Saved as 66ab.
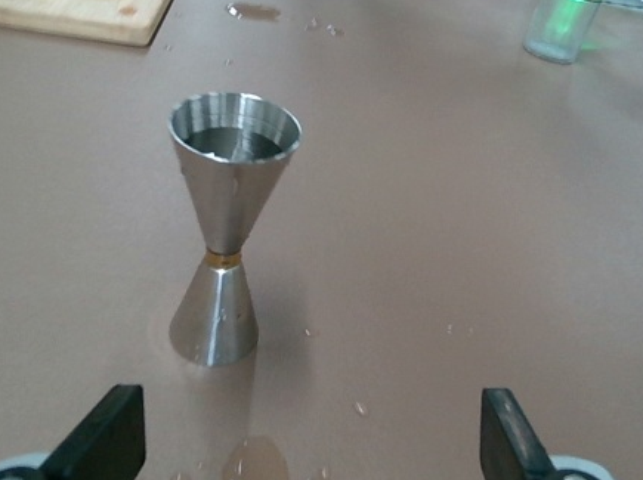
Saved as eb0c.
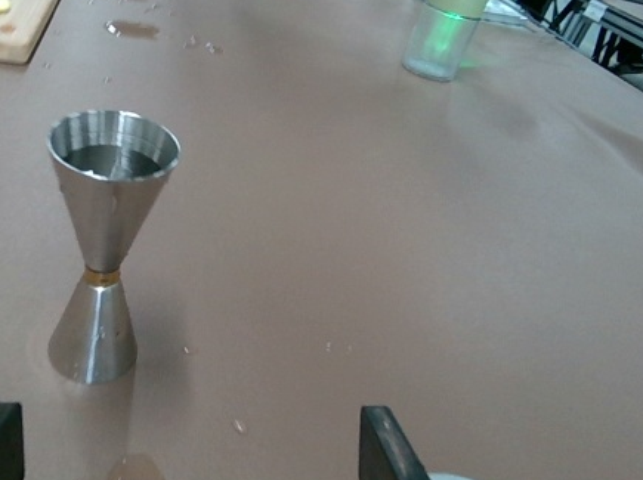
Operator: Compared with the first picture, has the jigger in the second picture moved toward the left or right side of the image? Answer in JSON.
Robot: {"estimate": "left"}
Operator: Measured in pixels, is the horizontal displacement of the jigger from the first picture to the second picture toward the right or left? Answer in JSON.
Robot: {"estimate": "left"}
